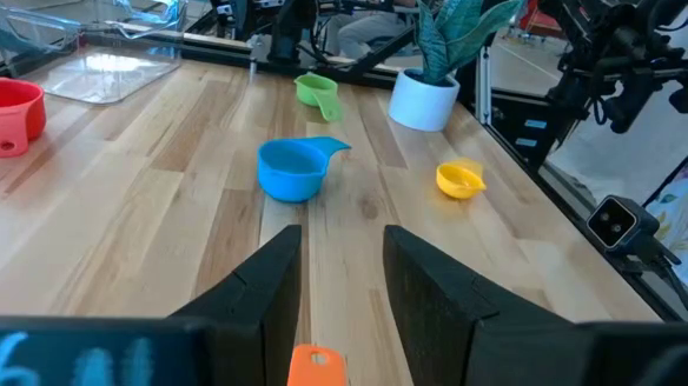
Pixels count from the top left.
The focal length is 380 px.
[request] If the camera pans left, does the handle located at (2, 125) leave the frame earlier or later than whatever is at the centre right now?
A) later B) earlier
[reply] A) later
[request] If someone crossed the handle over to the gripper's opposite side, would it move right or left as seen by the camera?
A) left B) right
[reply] B) right
